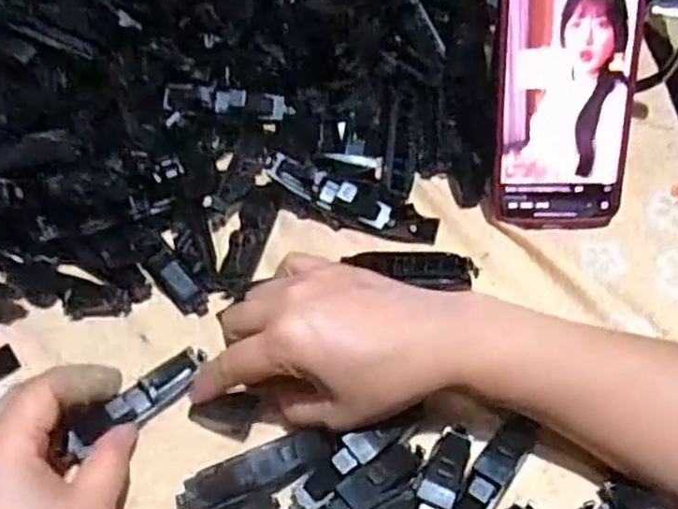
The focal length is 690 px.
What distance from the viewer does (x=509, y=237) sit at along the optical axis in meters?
0.41

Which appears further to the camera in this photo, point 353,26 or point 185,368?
point 353,26

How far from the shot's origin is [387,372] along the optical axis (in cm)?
31.0

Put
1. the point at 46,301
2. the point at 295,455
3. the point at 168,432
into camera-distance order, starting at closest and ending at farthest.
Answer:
the point at 295,455 < the point at 168,432 < the point at 46,301

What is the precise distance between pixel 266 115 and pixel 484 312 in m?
0.21

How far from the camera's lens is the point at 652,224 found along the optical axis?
405 millimetres

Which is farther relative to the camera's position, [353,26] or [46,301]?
[353,26]

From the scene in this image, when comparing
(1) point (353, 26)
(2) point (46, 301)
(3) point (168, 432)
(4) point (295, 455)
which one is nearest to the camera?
(4) point (295, 455)

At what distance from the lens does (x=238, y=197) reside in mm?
442

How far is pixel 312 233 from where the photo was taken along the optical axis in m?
0.42

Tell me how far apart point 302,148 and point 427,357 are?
188 millimetres

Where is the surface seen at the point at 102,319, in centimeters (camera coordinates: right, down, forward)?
(-13.2, 3.8, 41.0)

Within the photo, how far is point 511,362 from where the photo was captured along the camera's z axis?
1.024 feet

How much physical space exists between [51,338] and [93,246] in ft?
0.18

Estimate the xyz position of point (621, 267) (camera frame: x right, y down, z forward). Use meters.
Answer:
(0.167, 0.007, 0.390)

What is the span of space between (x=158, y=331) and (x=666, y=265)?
0.30m

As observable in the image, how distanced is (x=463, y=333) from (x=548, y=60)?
0.16m

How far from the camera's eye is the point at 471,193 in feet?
1.41

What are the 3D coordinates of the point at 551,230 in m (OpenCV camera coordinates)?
(0.131, -0.014, 0.413)

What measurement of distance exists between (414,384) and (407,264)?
0.308ft

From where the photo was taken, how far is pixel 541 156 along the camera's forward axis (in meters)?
0.39

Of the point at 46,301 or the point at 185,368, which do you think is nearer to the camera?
the point at 185,368

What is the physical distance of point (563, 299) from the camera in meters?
0.38
